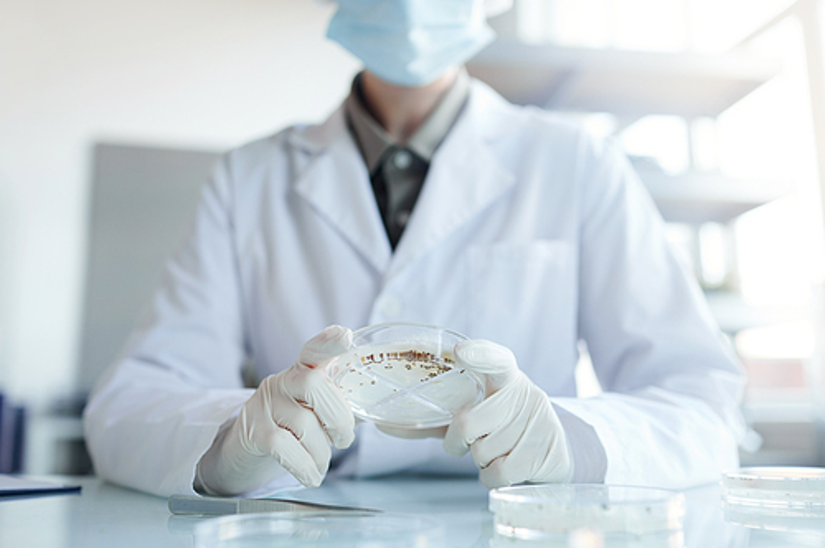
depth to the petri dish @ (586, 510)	475 mm
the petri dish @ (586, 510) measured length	96 mm
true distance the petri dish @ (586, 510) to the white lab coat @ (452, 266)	391 mm
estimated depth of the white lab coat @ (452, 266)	843 mm
